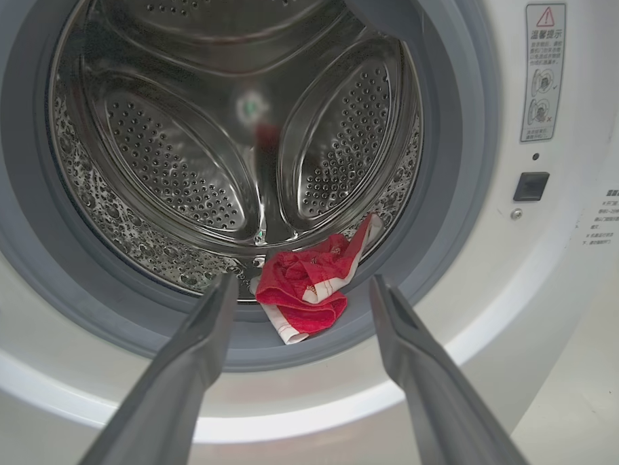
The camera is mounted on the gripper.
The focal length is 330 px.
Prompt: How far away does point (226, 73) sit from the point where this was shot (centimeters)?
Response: About 47.4 cm from the camera.

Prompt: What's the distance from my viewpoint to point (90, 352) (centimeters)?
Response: 24.6 cm, roughly.

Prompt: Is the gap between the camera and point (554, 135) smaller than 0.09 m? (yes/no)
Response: No.

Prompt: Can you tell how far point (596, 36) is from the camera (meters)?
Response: About 0.177 m.

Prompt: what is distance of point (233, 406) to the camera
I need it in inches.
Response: Somewhere near 11.1 in.

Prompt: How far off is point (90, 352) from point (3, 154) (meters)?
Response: I'd say 0.148 m.

